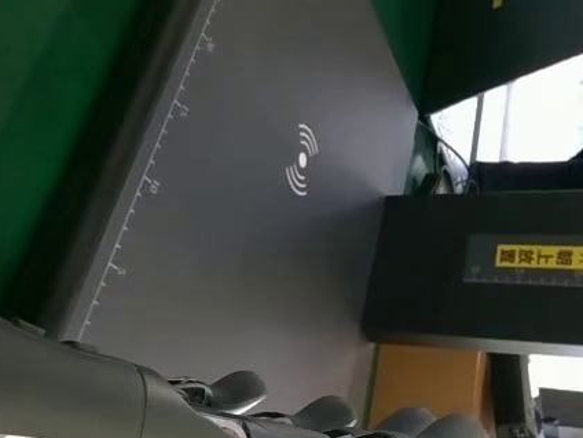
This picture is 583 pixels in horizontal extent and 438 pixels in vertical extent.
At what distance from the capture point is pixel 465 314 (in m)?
0.520

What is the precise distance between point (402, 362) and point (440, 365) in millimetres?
39

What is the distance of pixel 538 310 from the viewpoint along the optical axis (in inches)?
19.37

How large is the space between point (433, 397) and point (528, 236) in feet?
0.614

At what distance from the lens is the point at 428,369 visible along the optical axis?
0.589 m

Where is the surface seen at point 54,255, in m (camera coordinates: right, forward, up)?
(-0.110, 0.282, -0.017)

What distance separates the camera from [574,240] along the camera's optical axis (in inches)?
19.92

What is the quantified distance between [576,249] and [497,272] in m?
0.070

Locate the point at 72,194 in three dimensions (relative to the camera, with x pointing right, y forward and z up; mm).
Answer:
(-107, 298, 11)

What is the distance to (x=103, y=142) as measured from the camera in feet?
1.023

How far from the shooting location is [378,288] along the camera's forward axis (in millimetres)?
567

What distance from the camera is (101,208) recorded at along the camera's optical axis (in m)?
0.294

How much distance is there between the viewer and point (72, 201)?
0.296 meters

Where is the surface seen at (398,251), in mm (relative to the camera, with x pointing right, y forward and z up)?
(106, 577, -32)

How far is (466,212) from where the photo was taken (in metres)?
0.567
